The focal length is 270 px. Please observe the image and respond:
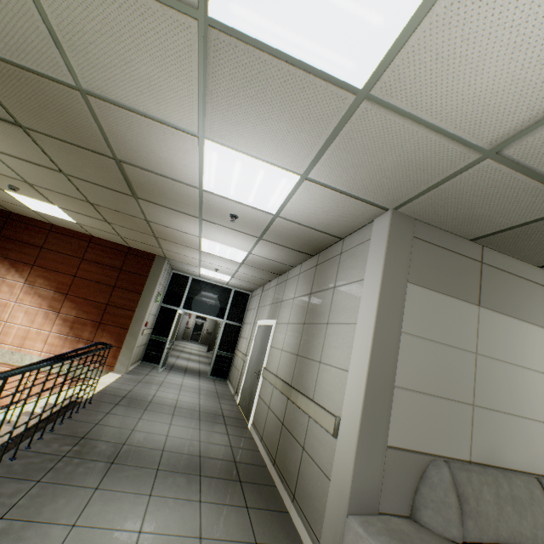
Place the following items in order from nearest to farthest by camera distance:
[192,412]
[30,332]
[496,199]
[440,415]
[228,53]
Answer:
[228,53]
[496,199]
[440,415]
[192,412]
[30,332]

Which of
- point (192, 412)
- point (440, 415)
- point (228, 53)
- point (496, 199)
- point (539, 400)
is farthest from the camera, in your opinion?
point (192, 412)

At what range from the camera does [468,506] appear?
7.16 ft

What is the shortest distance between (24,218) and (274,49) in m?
8.67

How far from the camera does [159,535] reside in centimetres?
223

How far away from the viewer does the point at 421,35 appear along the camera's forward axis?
1.32m

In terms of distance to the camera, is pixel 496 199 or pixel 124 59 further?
pixel 496 199

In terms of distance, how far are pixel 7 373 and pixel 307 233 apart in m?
3.40

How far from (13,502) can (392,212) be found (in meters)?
4.18

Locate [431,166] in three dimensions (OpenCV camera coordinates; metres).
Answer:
(1.23, -0.82, 2.11)

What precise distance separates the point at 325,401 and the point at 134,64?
3420 mm

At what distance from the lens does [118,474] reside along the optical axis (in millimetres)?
2887

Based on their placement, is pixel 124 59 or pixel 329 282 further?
pixel 329 282

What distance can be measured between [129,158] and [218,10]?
7.01ft

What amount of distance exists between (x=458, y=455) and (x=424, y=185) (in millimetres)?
2485

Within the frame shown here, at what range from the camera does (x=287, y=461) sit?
3.42m

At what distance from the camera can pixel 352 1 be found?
4.14ft

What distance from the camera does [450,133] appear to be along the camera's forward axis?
1.81 meters

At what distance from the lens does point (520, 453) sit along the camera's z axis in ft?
8.86

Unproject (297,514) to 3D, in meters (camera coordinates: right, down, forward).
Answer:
(0.27, 2.51, 2.81)

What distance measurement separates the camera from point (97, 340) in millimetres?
7133

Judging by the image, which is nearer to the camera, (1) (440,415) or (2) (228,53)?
(2) (228,53)

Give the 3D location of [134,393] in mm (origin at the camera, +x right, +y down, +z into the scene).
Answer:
(-2904, 2562, 5754)
